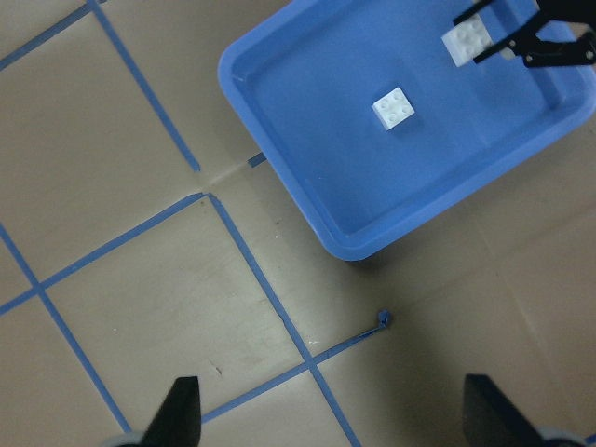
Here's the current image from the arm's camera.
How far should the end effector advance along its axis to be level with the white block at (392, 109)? 31.9cm
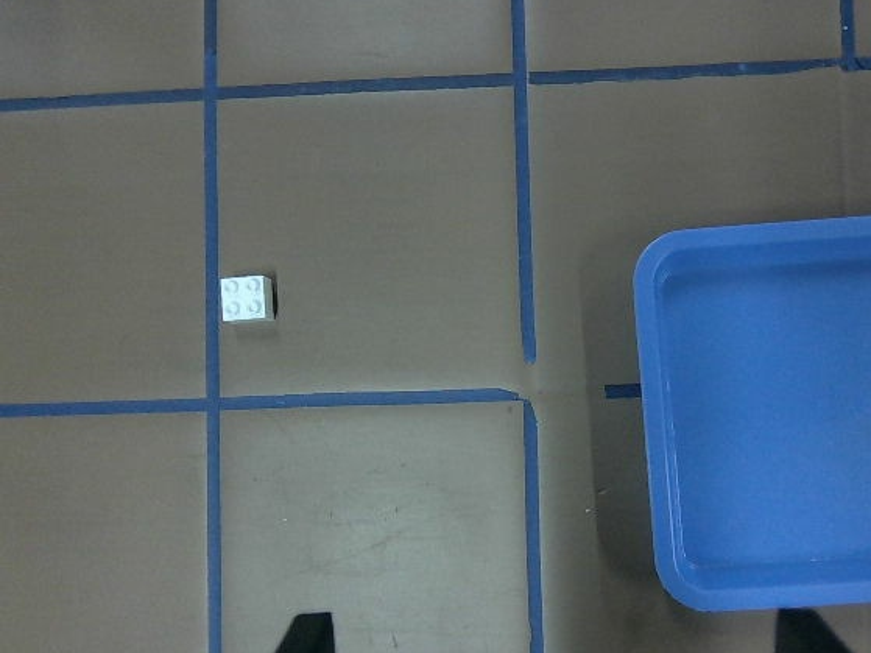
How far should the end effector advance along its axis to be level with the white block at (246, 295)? 39.2cm
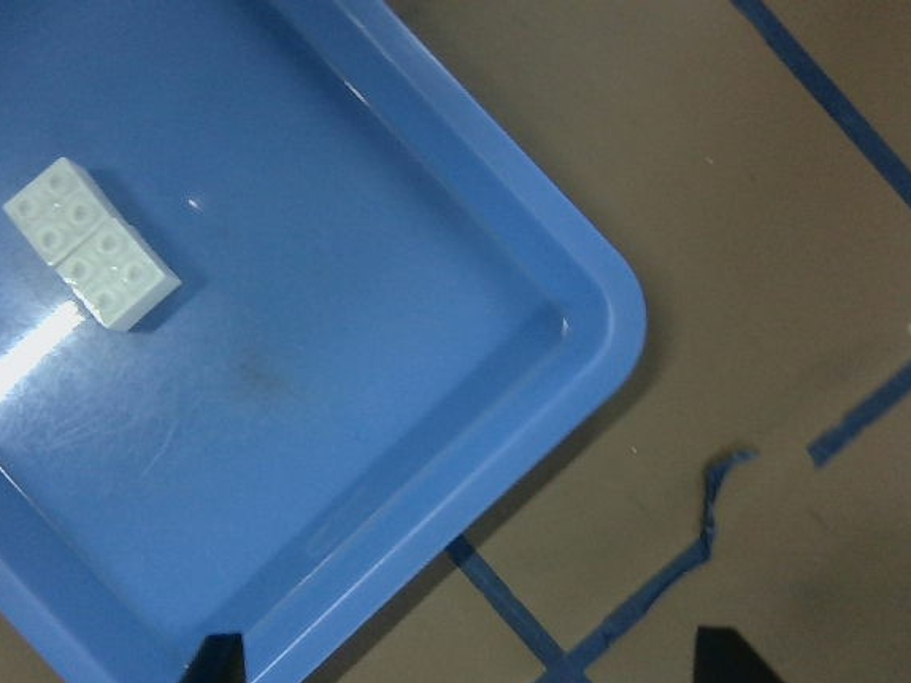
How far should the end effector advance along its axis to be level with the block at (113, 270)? 15.8cm
